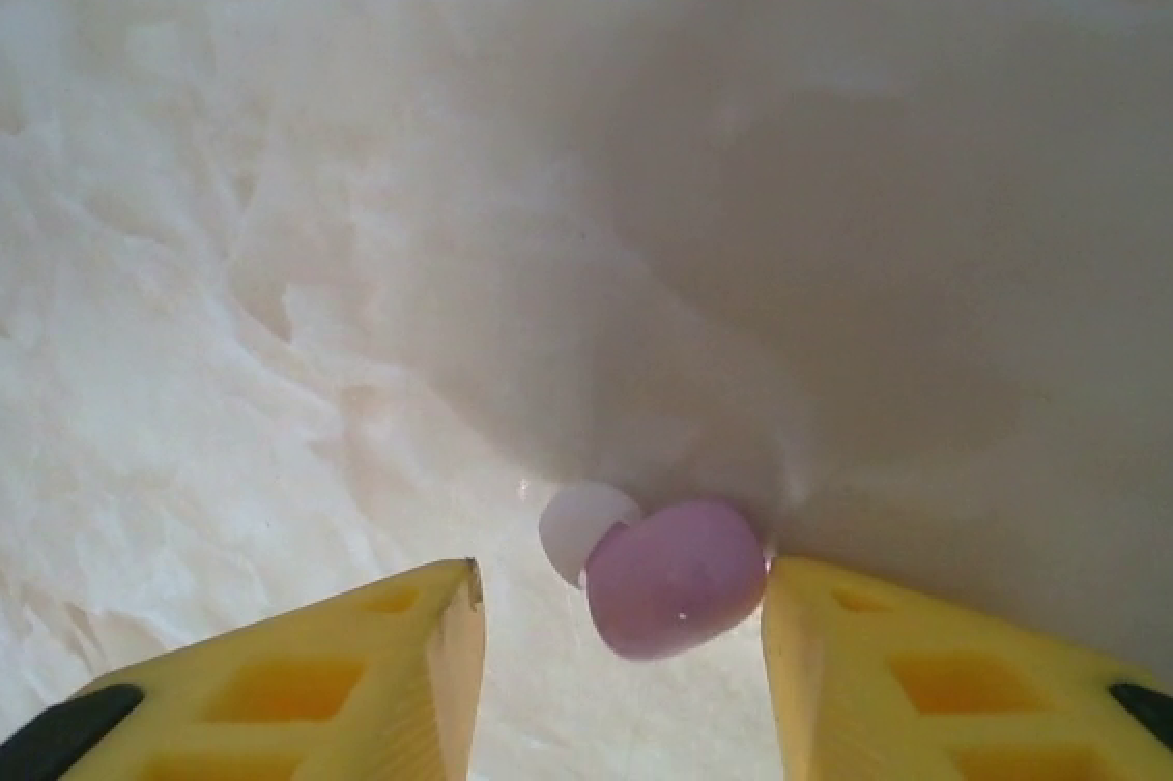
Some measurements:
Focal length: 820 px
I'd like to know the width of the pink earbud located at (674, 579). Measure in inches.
Just about 0.8 inches.
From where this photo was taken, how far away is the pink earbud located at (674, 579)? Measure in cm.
It's about 8.7 centimetres away.
